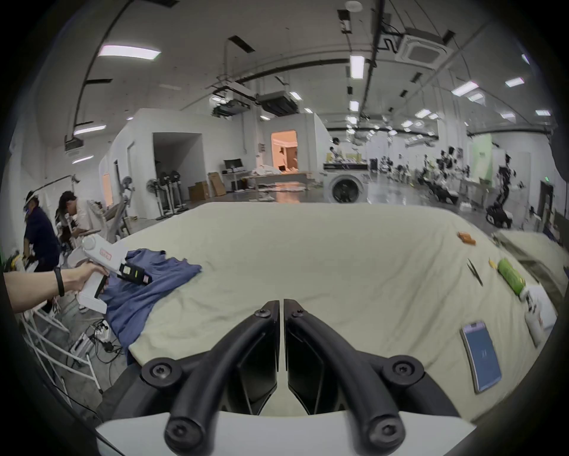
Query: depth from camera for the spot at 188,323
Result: 10.9 in
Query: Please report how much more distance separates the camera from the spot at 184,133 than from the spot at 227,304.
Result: 151.5 in
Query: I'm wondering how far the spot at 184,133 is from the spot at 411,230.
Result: 236.1 in
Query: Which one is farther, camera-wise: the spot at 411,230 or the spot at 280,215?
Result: The spot at 280,215
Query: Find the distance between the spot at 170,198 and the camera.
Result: 152.8 in
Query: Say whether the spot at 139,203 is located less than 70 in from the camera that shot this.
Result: No
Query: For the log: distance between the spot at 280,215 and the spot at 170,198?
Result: 171.1 in
